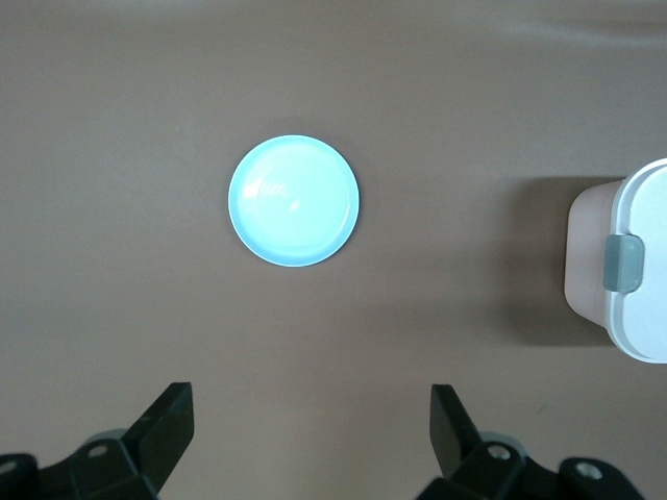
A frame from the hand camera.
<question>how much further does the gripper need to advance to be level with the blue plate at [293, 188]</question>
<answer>0.429 m</answer>
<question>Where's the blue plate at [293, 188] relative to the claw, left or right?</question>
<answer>left</answer>
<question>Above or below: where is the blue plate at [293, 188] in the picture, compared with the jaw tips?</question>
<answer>above</answer>
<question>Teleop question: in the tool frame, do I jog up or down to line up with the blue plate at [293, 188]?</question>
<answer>up</answer>
